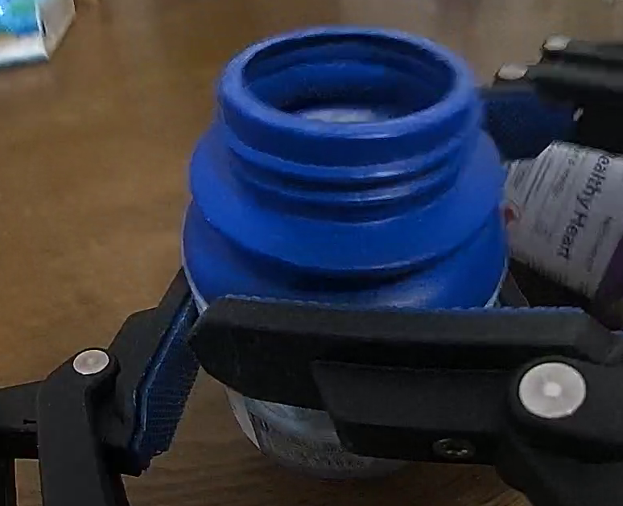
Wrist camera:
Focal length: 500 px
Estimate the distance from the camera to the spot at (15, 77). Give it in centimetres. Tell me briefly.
32.6 cm or so.
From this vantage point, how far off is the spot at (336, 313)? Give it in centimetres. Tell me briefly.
About 6.2 cm.
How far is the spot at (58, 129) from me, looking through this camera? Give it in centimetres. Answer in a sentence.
Its depth is about 27.8 cm.
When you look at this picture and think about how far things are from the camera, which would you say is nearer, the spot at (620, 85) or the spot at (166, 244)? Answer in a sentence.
That's the spot at (620, 85).
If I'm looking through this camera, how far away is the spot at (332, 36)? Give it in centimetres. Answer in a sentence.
Its depth is about 8.9 cm.
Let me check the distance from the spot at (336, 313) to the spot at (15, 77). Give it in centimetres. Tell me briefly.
About 38.3 cm, straight-line.
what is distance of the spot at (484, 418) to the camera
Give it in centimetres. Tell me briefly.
Maybe 5.1 cm.
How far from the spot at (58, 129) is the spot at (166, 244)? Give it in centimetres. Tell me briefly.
~13.1 cm
